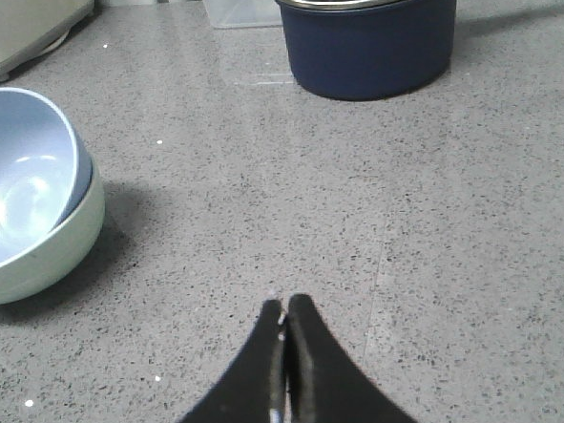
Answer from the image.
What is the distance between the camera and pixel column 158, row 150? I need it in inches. 16.5
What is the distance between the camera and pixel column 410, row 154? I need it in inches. 13.9
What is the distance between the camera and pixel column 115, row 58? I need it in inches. 22.8
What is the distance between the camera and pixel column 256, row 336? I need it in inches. 3.7
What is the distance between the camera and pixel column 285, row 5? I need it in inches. 15.2
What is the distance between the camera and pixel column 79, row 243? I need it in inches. 11.7
